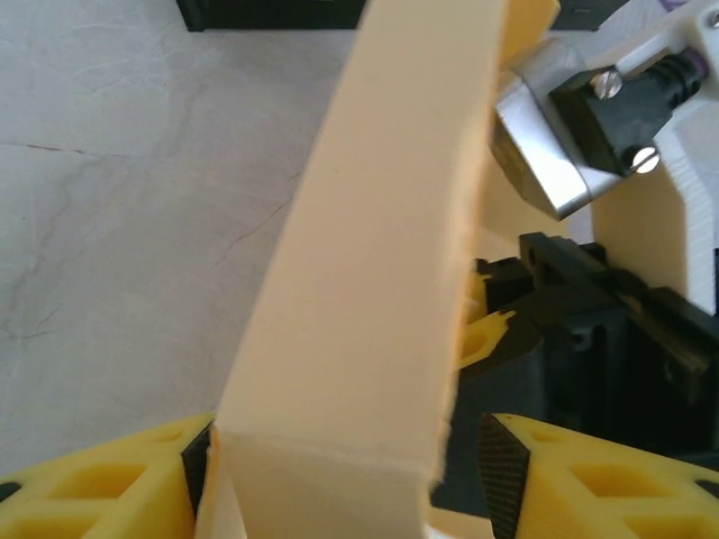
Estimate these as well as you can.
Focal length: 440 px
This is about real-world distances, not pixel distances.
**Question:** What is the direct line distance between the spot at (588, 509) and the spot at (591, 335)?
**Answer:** 6.6 centimetres

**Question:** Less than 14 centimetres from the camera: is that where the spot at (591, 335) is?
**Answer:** yes

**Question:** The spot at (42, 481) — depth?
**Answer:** 6.3 centimetres

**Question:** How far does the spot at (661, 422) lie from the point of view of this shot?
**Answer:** 10.6 centimetres

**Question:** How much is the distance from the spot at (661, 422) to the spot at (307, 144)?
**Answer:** 17.2 centimetres

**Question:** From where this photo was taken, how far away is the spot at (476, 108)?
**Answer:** 9.4 centimetres

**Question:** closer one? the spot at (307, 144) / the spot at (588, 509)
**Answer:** the spot at (588, 509)

